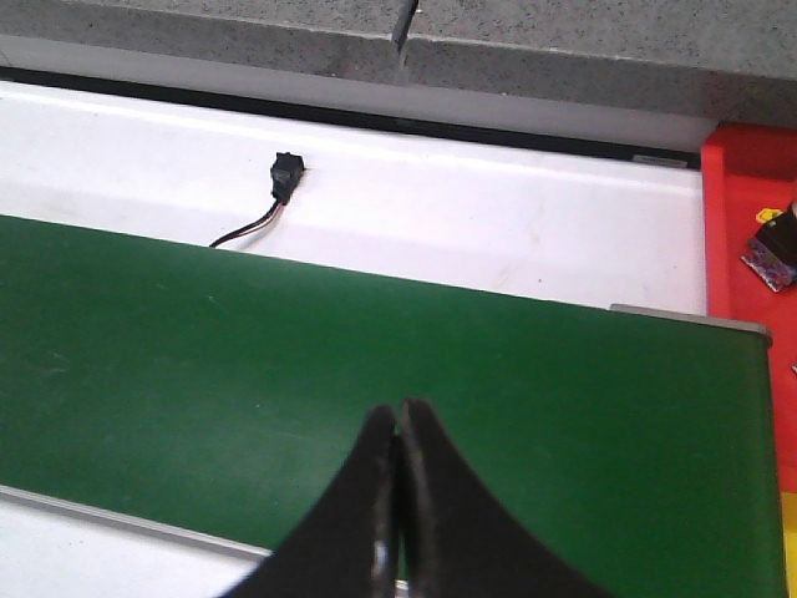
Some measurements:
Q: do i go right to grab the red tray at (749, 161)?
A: yep
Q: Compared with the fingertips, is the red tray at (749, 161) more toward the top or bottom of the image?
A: top
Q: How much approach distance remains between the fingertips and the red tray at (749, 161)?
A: approximately 33.9 cm
